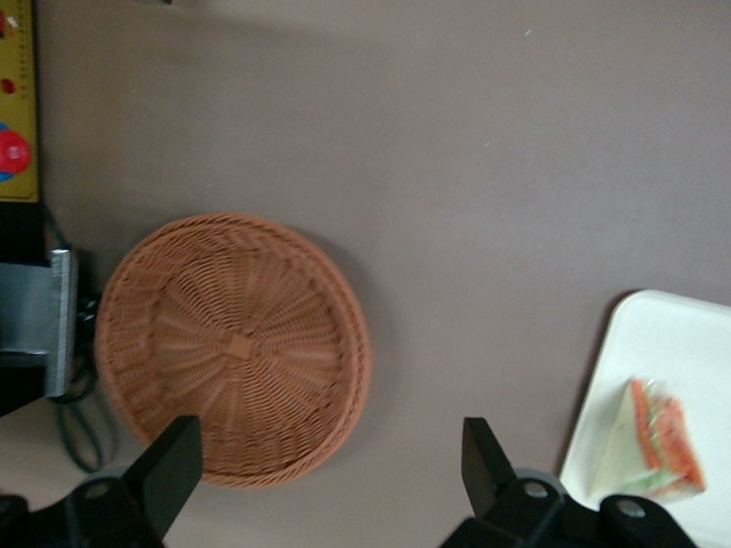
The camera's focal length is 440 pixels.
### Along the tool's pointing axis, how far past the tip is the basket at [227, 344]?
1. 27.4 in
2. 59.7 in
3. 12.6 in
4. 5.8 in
3

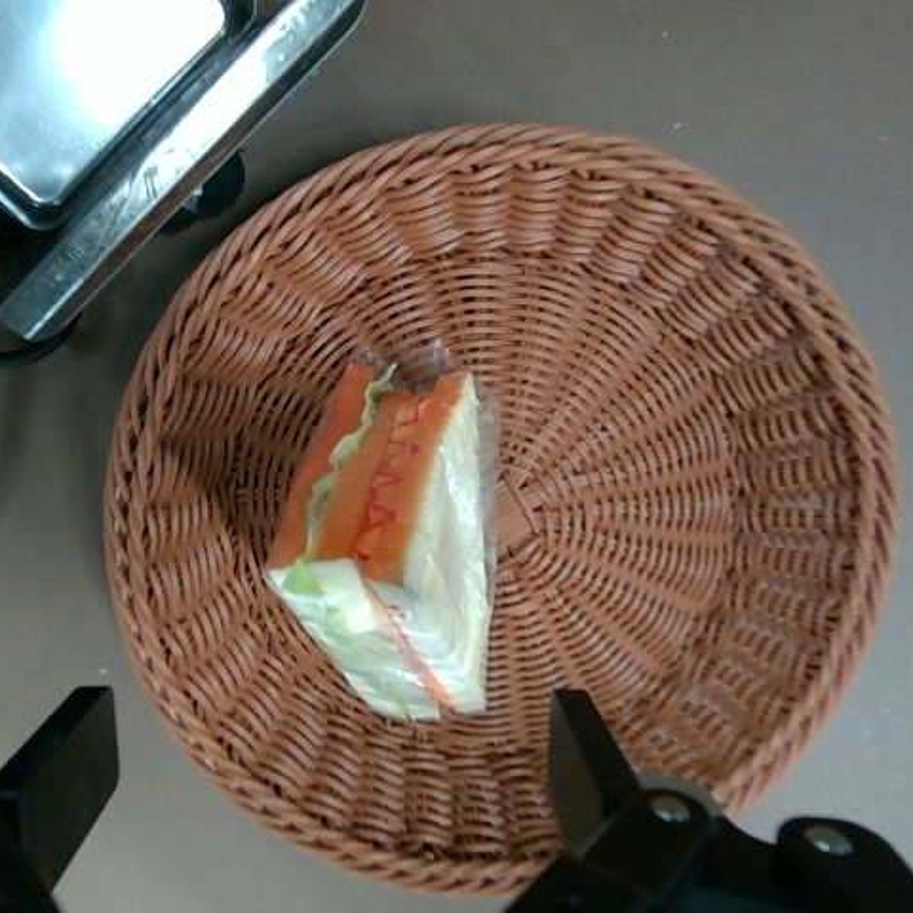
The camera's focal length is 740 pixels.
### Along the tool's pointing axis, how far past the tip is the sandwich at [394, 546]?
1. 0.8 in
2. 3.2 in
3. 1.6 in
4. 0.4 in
3

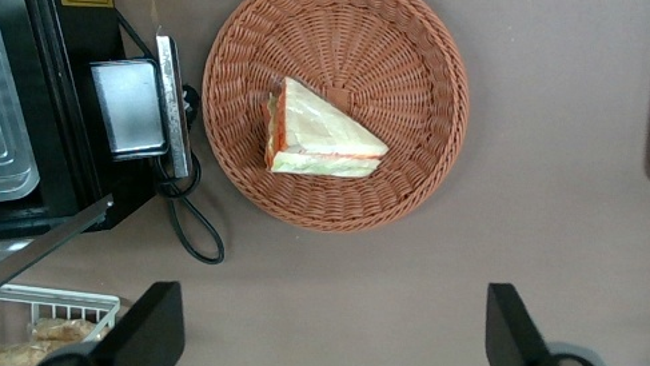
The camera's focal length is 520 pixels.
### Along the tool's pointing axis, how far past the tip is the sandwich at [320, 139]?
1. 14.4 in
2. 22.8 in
1

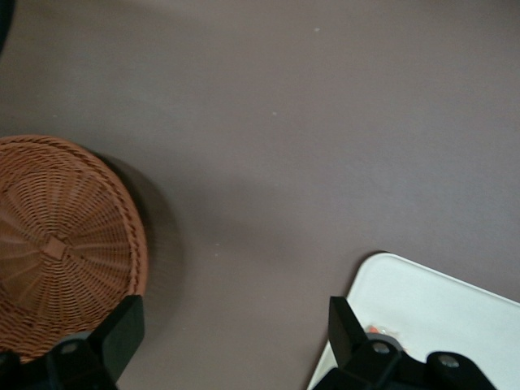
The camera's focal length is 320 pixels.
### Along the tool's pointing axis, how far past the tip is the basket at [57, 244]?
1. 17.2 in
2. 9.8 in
2

